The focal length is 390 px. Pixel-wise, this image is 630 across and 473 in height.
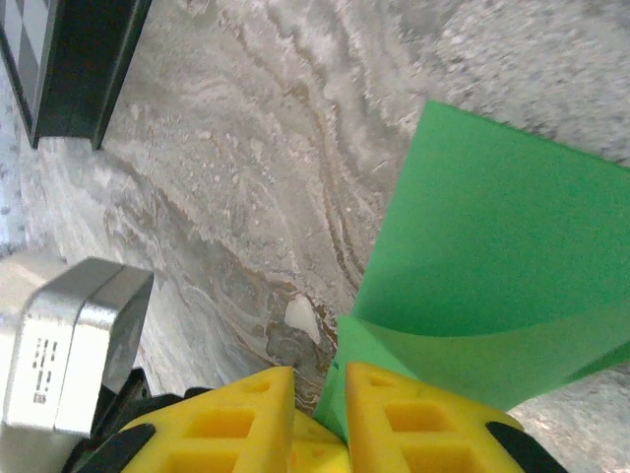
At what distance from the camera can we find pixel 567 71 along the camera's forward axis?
90mm

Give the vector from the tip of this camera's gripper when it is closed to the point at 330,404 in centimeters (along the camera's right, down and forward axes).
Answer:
(0.5, 3.3, 6.2)

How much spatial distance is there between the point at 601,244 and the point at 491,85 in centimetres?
4.8

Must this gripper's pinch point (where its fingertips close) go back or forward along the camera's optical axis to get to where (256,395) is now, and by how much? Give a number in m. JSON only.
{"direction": "back", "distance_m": 0.019}

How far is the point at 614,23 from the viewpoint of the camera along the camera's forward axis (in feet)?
0.273

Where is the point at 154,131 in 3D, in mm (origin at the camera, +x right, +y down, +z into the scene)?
(-99, -64, 233)

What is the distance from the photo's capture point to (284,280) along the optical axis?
0.553 feet

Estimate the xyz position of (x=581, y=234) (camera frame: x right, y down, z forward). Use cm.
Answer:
(6.1, -0.1, 8.8)

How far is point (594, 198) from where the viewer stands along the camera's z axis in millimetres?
86

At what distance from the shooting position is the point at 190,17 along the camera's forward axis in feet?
0.626

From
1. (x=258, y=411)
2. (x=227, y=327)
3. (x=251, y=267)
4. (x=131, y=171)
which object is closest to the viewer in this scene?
(x=258, y=411)

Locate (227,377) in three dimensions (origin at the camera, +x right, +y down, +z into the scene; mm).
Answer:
(-49, 78, 212)

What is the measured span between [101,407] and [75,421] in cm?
3.3

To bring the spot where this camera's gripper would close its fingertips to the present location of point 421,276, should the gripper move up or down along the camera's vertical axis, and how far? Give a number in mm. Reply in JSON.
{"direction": "up", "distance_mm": 23}

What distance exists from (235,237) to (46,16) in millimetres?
167

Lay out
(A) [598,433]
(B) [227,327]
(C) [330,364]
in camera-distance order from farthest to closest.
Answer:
(B) [227,327], (C) [330,364], (A) [598,433]

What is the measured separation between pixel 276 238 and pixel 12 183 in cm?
56.1

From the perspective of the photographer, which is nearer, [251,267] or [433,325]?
[433,325]

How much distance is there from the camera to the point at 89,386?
11.3cm

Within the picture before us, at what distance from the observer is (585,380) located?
0.096 metres

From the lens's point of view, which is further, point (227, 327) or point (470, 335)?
point (227, 327)

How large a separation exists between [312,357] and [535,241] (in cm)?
10.1

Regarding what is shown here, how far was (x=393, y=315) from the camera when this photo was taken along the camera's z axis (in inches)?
5.12

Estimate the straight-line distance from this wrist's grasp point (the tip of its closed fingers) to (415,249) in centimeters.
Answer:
5.1

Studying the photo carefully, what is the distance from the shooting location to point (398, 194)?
0.122m

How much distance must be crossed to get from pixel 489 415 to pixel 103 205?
12.57 inches
